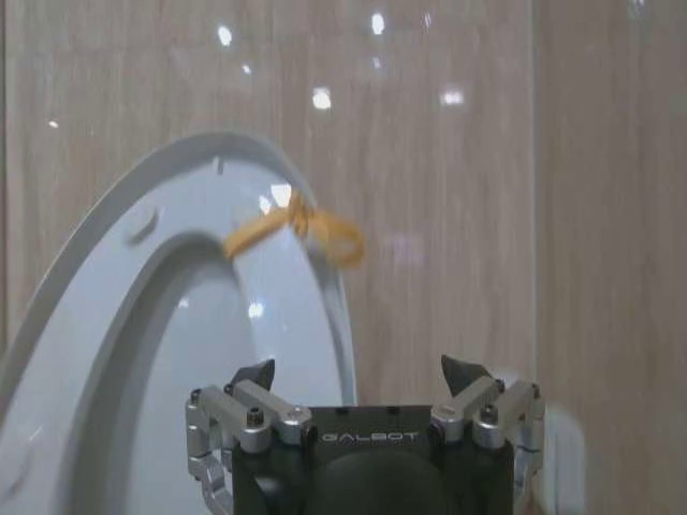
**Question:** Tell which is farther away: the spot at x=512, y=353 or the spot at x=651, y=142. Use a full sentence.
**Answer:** Depth comparison of the spot at x=512, y=353 and the spot at x=651, y=142: the farther is the spot at x=512, y=353.

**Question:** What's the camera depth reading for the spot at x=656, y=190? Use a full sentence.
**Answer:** The spot at x=656, y=190 lies at roughly 32.7 cm from the camera.

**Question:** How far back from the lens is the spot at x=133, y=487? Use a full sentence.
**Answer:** The spot at x=133, y=487 has a depth from the camera of 38.0 cm.

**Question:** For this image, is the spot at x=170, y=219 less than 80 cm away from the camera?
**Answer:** yes

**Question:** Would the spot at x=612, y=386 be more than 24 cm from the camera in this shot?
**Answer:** yes

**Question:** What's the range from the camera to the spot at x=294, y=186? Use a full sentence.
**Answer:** In this image, the depth of the spot at x=294, y=186 is roughly 38.8 cm.

